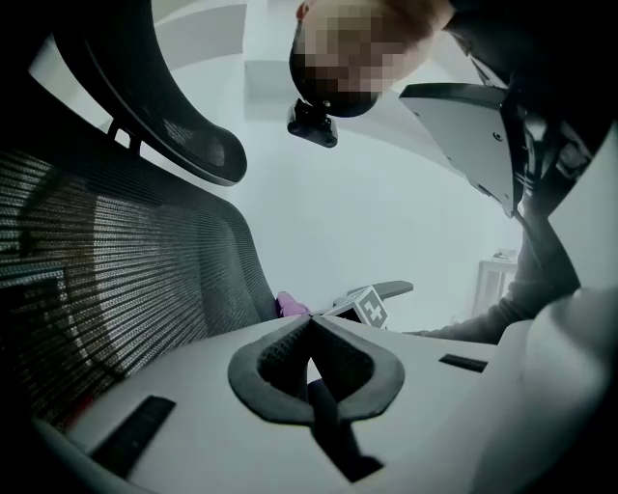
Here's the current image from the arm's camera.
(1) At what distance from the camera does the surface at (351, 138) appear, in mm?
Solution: 476 mm.
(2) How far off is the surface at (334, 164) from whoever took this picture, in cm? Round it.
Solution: 47 cm.
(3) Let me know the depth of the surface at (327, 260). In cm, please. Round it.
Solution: 47 cm.
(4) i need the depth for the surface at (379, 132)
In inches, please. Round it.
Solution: 20 in.
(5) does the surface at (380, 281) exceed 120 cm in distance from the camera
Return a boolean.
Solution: False
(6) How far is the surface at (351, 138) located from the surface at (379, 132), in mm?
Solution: 166 mm.
